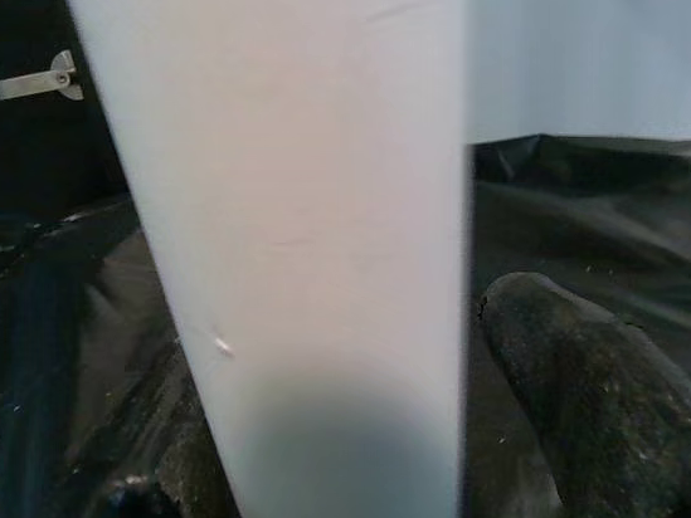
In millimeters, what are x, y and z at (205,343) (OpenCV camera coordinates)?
(-16, 10, 60)

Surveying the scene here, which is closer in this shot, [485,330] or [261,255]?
[261,255]

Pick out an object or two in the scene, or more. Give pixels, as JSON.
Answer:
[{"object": "small metal bracket", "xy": [38, 83]}]

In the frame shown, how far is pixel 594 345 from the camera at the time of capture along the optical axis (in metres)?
0.070

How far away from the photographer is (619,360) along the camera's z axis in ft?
0.216

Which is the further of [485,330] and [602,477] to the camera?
[485,330]

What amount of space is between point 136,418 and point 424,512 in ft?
0.131

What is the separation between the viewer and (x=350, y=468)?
6.2 cm

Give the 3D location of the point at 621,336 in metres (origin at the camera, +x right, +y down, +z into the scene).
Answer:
(0.037, 0.010, 0.070)

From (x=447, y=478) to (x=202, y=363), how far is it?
38mm

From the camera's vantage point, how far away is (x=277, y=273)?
5.5 cm

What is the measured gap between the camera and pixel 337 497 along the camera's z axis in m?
0.064

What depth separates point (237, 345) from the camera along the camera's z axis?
0.058m

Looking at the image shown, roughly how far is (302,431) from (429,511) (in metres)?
0.024

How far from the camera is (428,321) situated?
0.204ft

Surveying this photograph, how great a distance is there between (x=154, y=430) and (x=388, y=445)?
0.093 feet

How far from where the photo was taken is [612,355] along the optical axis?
2.64 inches
